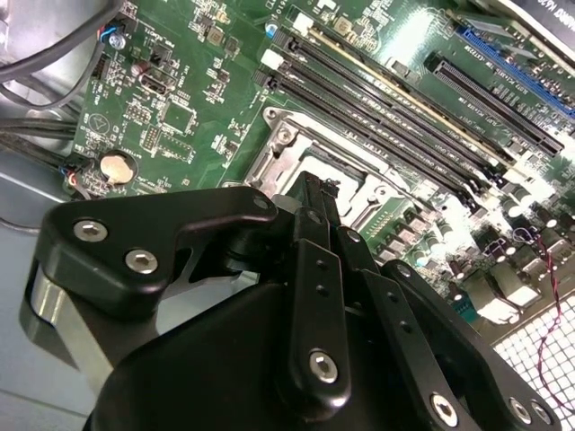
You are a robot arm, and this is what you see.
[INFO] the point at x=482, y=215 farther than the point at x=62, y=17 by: 4.1 cm
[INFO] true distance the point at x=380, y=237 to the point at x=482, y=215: 6.8 cm
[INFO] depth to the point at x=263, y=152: 21.0 cm
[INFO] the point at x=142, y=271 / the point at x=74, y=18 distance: 19.3 cm
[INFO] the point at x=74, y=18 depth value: 19.3 cm
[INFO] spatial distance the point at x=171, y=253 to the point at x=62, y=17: 19.2 cm
